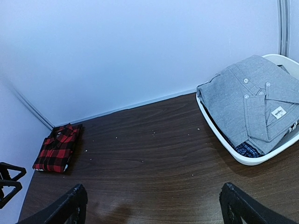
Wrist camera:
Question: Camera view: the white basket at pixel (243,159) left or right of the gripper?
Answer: right

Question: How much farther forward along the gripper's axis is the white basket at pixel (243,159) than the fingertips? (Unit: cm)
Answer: 13.1

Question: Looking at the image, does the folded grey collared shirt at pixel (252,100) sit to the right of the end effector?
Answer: yes

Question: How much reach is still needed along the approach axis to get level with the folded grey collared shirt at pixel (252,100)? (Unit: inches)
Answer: 9.4

